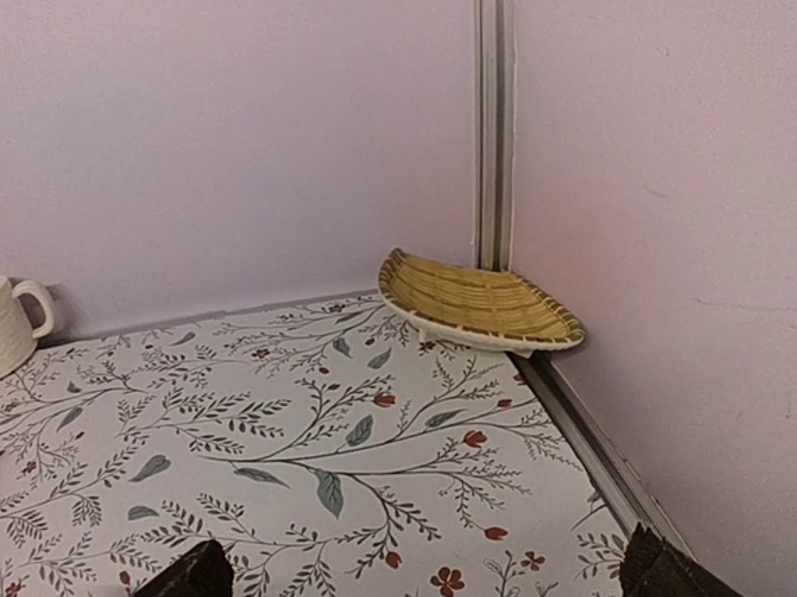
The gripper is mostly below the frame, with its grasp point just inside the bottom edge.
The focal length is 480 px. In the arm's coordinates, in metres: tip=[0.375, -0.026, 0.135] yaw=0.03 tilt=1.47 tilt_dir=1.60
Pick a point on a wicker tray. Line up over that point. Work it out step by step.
Wicker tray: pixel (482, 308)
Going straight down, the gripper lands: below the picture
Gap right in the picture ≈ 0.054 m
Gap up in the picture ≈ 0.332 m
Picture right, in the arm's axes = (cos(yaw), sin(yaw)) = (cos(0.03), sin(0.03)) = (1.000, 0.030)
Picture up, in the arm's axes = (-sin(yaw), cos(yaw)) = (-0.030, 1.000)
Move = gap right × picture right + gap up × picture up = 0.054 × (1.000, 0.030) + 0.332 × (-0.030, 1.000) = (0.044, 0.334) m
New position = tip + move = (0.375, -0.026) + (0.044, 0.334) = (0.419, 0.308) m
Length of the move = √(0.044² + 0.334²) = 0.337 m
Already lined up (within 0.02 m)? 0.337 ≥ 0.02, so no
